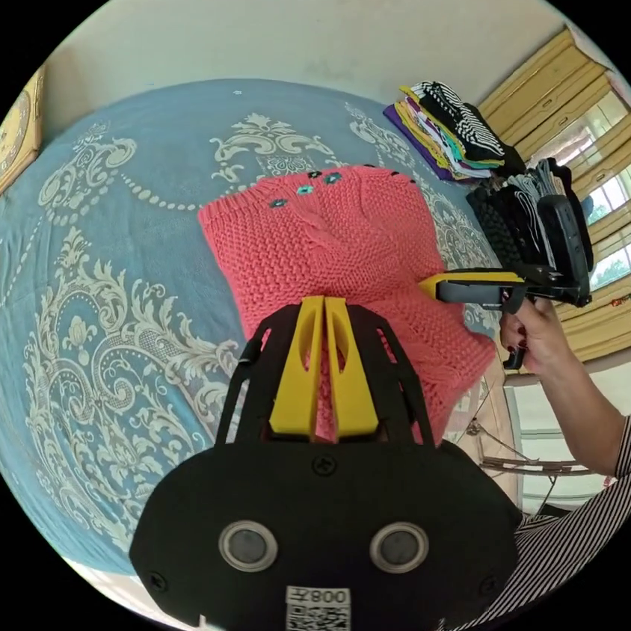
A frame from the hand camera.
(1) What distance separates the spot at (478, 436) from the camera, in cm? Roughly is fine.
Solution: 108 cm.
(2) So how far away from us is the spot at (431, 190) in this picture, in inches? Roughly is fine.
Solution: 19 in.
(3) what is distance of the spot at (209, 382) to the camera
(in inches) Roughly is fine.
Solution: 8 in.
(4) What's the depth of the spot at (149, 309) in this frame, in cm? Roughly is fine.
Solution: 20 cm.
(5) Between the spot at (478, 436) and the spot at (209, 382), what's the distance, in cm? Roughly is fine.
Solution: 173 cm.
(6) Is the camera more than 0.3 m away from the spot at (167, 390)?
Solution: No.
